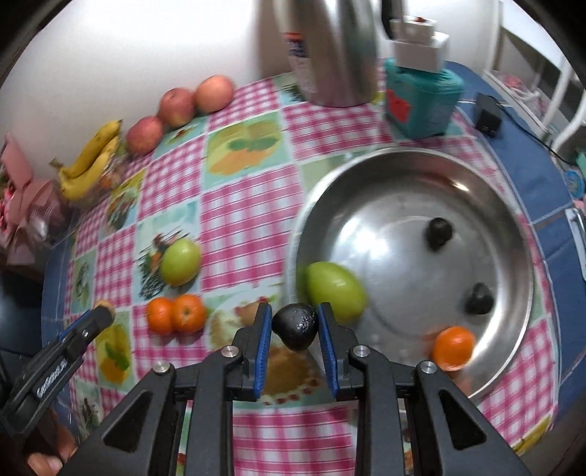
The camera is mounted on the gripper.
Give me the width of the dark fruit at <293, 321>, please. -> 2.4 cm
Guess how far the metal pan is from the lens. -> 20.2 cm
